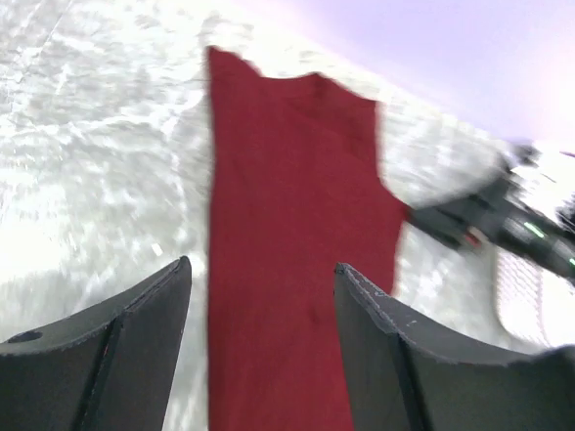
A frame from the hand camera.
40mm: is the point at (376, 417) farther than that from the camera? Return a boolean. true
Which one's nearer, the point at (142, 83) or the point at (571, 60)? The point at (142, 83) is closest.
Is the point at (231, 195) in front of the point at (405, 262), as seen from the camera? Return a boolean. true
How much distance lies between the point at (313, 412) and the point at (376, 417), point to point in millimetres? It comes to 368mm.
